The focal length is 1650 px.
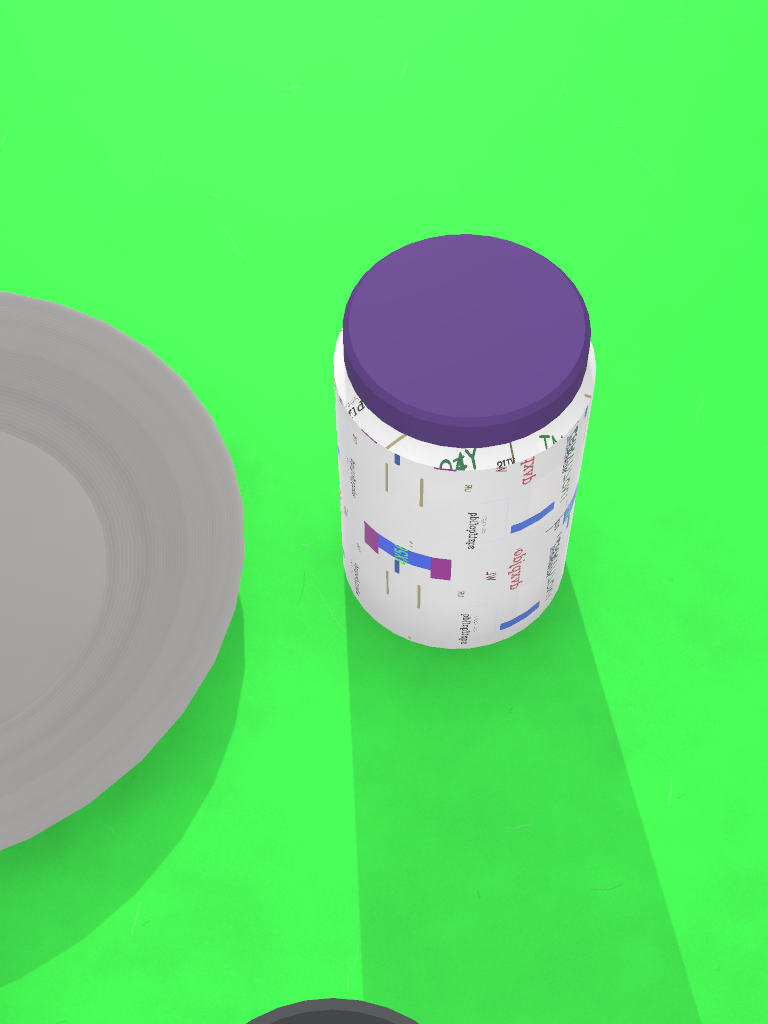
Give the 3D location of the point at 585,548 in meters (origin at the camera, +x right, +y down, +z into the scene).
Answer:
(0.077, 0.014, 0.633)

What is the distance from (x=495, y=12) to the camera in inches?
31.51

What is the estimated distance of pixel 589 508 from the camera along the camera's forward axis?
2.109ft

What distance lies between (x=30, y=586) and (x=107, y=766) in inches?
3.64

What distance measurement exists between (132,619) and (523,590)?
0.475 feet

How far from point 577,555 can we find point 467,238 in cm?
15.2

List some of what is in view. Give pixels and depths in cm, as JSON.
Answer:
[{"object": "jar", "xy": [460, 436], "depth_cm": 49.7}]

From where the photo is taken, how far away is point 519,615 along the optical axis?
595 millimetres

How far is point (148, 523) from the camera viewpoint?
629 millimetres

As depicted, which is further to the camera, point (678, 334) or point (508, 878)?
point (678, 334)

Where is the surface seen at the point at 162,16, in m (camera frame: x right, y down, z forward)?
(-0.108, -0.241, 0.800)

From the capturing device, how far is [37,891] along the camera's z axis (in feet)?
1.835

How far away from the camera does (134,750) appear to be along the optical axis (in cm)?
56.2

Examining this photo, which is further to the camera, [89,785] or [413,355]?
[89,785]

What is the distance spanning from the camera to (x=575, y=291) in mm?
519

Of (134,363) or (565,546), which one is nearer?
(565,546)

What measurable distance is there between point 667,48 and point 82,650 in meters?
0.409

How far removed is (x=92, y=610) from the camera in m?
0.614
